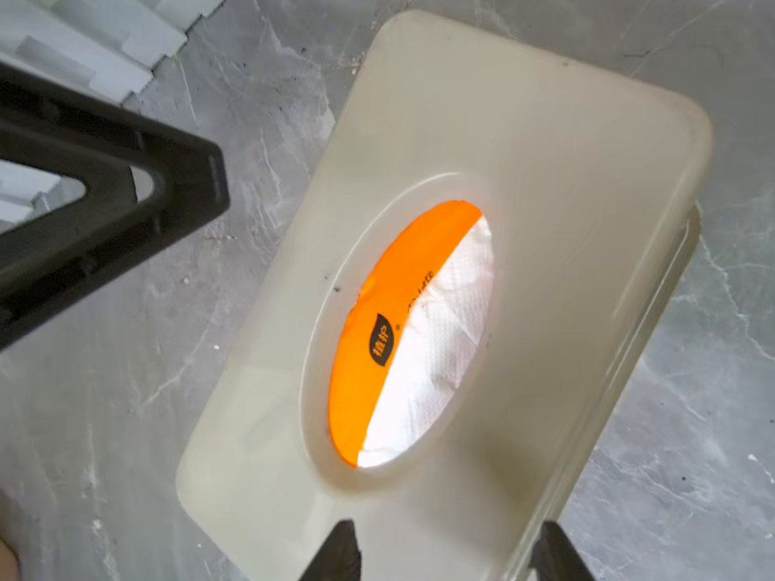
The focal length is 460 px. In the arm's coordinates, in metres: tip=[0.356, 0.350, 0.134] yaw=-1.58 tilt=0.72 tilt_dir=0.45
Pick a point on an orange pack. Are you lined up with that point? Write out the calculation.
Orange pack: pixel (371, 325)
Going straight down, the gripper lands at: (485, 501)
Offset right in the picture ~ -0.039 m
Offset up in the picture ~ 0.047 m
Picture right, in the arm's axes = (cos(yaw), sin(yaw)) = (cos(-1.58), sin(-1.58)) = (-0.009, -1.000)
Picture up, in the arm's axes = (-sin(yaw), cos(yaw)) = (1.000, -0.009)
Move = offset right * picture right + offset up * picture up = -0.039 * (-0.009, -1.000) + 0.047 * (1.000, -0.009) = (0.047, 0.039) m
Target = tip + move = (0.356, 0.350) + (0.047, 0.039) = (0.403, 0.389) m
Length of the move = sqrt(0.047**2 + 0.039**2) = 0.061 m
Lined up (within 0.02 m)? 0.061 >= 0.02, so no
